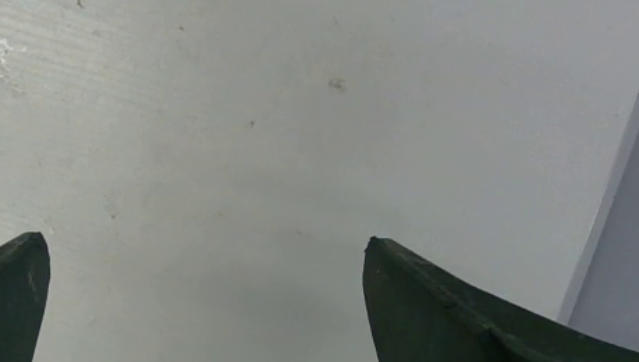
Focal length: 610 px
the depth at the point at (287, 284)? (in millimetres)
348 mm.
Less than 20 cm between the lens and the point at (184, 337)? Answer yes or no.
No.
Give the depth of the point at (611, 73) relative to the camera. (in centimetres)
39.5 cm.
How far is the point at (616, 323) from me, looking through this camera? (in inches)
16.3 in.
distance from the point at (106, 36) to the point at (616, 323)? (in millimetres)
356 mm.
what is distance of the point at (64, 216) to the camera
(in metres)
0.308 m.
